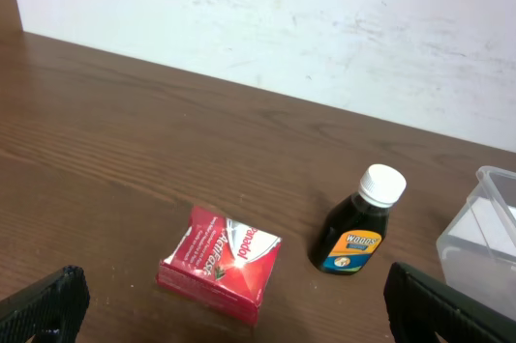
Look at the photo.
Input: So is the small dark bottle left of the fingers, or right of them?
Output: right
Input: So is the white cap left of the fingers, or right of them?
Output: right
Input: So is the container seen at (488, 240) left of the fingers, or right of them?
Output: right
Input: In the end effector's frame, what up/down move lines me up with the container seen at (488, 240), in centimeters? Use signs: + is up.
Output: -10.1
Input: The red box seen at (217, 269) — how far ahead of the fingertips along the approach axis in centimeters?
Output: 11.3
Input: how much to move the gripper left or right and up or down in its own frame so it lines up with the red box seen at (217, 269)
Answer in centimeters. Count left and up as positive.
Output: (+0.8, -10.4)
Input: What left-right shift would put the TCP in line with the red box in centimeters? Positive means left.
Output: +0.8
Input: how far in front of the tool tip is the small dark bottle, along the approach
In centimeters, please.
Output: 14.2
